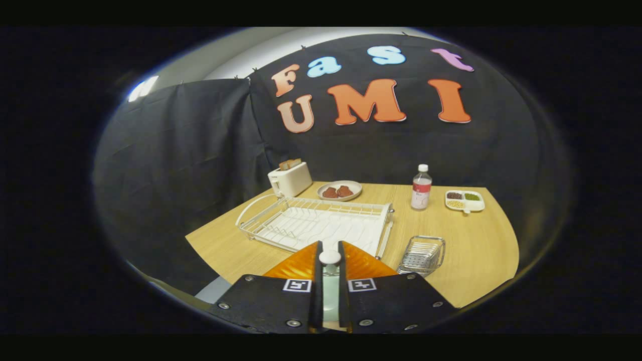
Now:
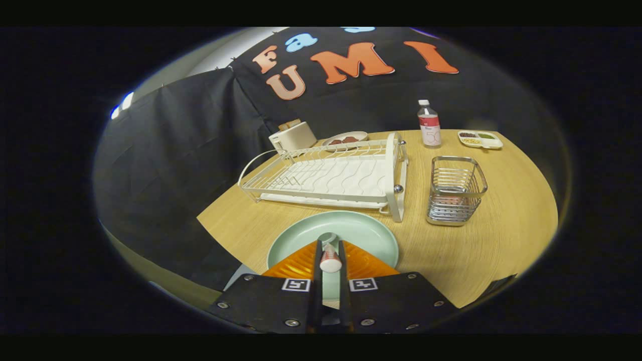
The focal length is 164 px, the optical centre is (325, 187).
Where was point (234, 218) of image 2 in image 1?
[227, 249]
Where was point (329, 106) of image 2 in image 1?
[331, 150]
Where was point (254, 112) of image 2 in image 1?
[257, 138]
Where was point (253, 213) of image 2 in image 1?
[247, 250]
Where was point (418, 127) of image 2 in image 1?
[411, 182]
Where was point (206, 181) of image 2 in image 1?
[198, 198]
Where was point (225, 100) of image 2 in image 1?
[232, 119]
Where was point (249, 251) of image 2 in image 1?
hidden
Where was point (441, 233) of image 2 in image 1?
hidden
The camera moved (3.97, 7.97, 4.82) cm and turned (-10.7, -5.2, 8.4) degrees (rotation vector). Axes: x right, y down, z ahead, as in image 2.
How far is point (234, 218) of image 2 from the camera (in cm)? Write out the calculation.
Same point in image 1: (227, 249)
Lens distortion: too large to triangulate
Estimated depth ≈ 47.1 cm
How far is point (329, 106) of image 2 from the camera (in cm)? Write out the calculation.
Same point in image 1: (331, 150)
Lens distortion: too large to triangulate
Estimated depth ≈ 71.2 cm
